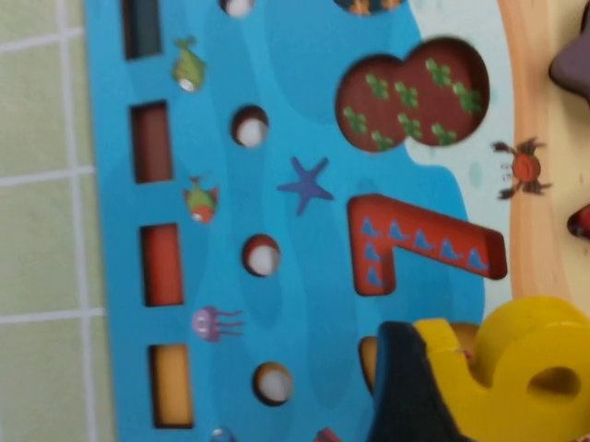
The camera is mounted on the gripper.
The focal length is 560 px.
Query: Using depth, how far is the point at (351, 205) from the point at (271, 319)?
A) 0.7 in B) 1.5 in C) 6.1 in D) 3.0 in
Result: B
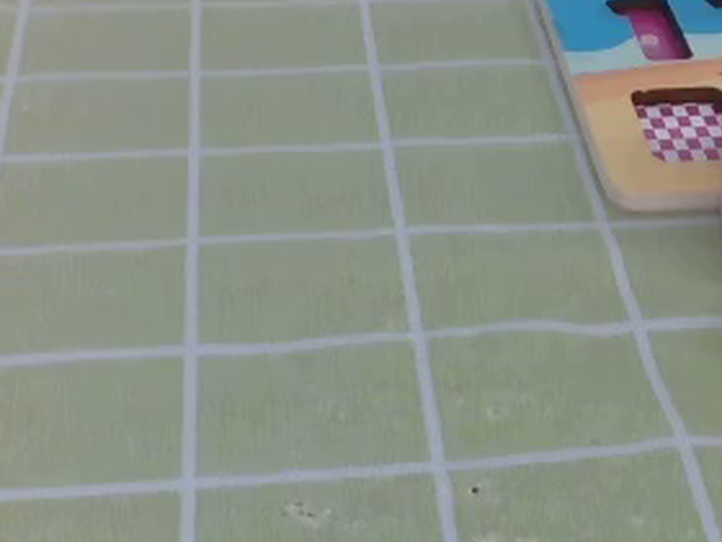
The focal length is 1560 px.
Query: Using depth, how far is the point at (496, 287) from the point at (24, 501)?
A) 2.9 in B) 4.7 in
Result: B
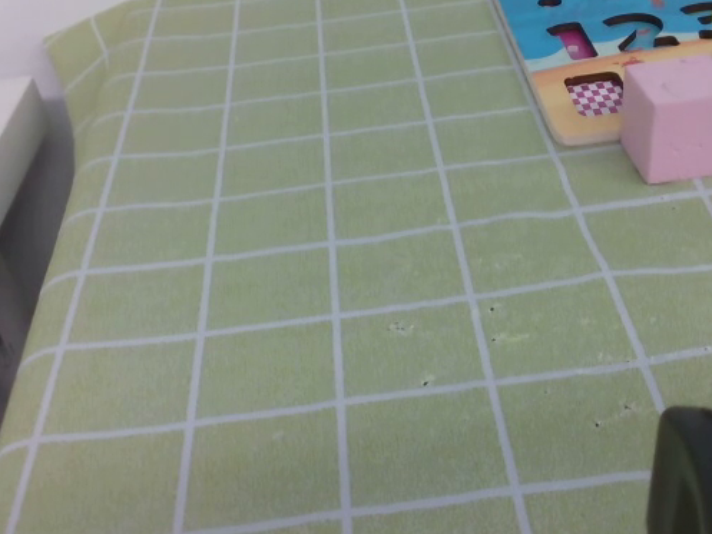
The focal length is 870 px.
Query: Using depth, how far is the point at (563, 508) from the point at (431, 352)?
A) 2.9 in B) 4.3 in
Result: A
